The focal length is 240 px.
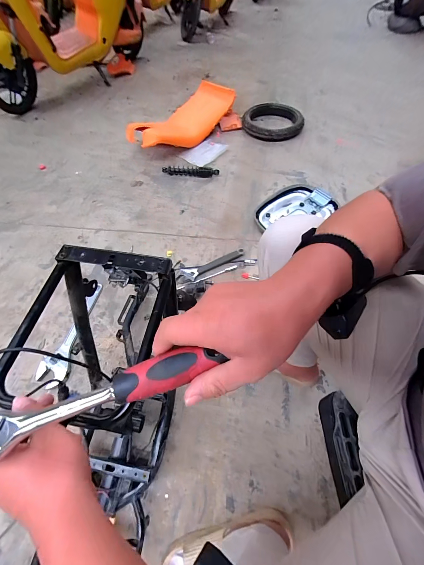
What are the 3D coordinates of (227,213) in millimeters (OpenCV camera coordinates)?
(69, -316, 1087)

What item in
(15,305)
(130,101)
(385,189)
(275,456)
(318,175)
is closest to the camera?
(385,189)

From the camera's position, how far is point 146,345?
0.370 m

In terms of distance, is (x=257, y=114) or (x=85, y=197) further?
(x=257, y=114)

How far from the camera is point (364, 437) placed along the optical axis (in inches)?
15.65

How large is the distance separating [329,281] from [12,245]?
1.210 m

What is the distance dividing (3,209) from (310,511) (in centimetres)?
150.3

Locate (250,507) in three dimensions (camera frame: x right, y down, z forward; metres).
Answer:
(0.087, 0.518, 0.594)

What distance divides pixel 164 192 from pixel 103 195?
0.286 m

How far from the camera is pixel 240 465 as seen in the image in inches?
25.07

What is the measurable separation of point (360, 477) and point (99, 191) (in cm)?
134.1

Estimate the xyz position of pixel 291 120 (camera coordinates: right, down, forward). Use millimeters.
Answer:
(467, -958, 1408)

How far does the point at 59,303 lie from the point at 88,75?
1.838 metres

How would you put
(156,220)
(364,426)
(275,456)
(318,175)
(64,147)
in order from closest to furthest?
1. (364,426)
2. (275,456)
3. (156,220)
4. (318,175)
5. (64,147)

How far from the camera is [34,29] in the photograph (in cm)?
120.9

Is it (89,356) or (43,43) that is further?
(43,43)

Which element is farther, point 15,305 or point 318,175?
point 318,175

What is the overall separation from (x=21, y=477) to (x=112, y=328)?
2.065 feet

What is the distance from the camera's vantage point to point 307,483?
614mm

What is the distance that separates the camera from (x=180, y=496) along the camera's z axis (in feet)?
1.987

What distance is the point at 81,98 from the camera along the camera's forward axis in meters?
1.579

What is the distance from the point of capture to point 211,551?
221 mm

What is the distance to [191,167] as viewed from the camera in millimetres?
1207
